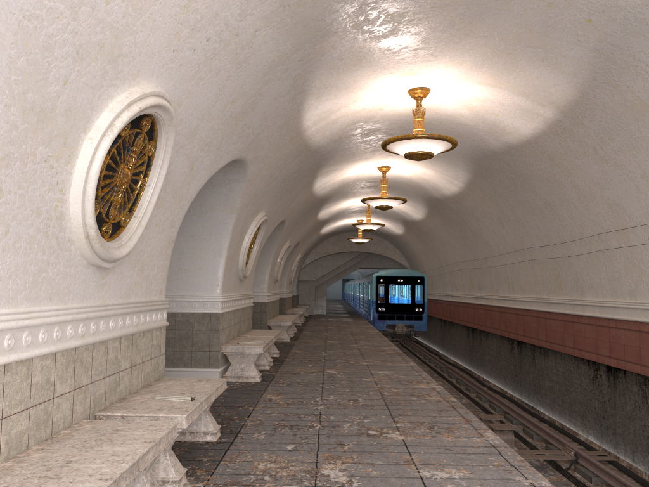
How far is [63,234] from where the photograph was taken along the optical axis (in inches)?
125

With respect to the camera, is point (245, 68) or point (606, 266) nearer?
point (245, 68)

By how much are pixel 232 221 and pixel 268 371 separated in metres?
2.67

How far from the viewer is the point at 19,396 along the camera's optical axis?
9.23 feet

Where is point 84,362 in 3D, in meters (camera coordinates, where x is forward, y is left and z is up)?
(3.56, 1.52, -0.75)

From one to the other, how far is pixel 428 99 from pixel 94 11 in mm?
5878

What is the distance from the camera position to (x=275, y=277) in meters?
15.3

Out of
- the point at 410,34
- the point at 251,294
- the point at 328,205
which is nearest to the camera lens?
the point at 410,34

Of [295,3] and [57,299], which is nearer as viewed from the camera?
[57,299]

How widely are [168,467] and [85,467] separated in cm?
122

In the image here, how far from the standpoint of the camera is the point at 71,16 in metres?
2.56

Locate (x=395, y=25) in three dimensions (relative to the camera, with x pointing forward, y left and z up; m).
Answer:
(5.54, -0.70, 2.15)

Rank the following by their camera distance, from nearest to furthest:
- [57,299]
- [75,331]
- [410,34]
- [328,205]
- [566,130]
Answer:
[57,299] → [75,331] → [410,34] → [566,130] → [328,205]

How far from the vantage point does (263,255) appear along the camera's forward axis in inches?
548

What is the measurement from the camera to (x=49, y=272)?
3.07 metres

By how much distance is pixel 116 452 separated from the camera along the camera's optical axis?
2855 mm

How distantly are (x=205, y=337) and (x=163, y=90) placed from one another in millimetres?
4836

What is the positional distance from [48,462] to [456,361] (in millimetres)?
16477

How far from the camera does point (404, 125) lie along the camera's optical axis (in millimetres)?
9163

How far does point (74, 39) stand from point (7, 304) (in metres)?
1.31

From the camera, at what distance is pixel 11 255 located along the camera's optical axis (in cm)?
270

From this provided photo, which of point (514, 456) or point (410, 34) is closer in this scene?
point (514, 456)

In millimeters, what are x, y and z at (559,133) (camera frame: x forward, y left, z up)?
(7339, -3075, 1436)
